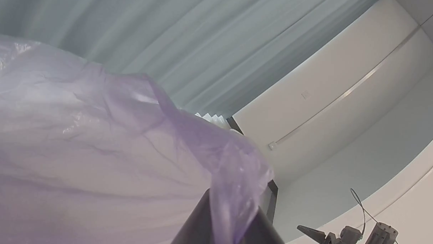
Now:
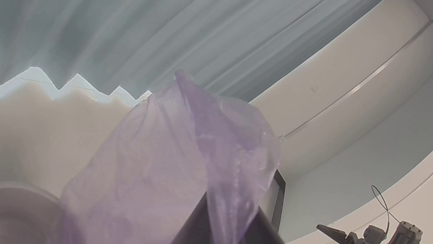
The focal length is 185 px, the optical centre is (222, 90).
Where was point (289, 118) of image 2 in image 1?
[280, 124]
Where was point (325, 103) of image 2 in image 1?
[315, 109]
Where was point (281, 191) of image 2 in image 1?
[273, 196]
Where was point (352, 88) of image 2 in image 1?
[342, 94]
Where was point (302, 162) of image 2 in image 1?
[295, 167]
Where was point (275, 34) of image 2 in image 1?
[263, 44]
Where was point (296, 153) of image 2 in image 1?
[288, 158]
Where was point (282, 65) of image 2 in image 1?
[272, 73]
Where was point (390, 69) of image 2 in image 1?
[378, 75]
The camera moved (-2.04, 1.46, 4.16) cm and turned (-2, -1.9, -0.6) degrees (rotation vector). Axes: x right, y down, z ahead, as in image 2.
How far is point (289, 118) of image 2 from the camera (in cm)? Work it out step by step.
Same point in image 1: (280, 124)
Lens distortion: small
With the camera's turn undone = (280, 124) rotated by (2, 1.9, 0.6) degrees = (286, 118)
Parallax in x = 286 - 289 = -3 px, too small to triangulate
Depth by eye ≈ 206.1 cm
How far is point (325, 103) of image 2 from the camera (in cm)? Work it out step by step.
Same point in image 1: (315, 109)
Lens distortion: too large to triangulate
Depth by eye ≈ 193.3 cm
